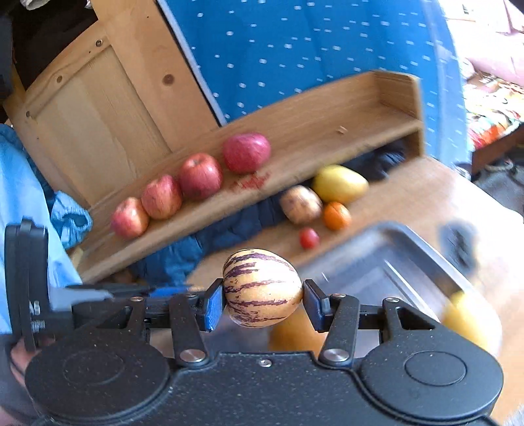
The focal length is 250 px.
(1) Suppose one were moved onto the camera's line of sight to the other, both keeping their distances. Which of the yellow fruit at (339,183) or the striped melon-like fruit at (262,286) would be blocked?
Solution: the yellow fruit
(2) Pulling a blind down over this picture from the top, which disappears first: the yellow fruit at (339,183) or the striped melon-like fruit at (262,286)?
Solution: the yellow fruit
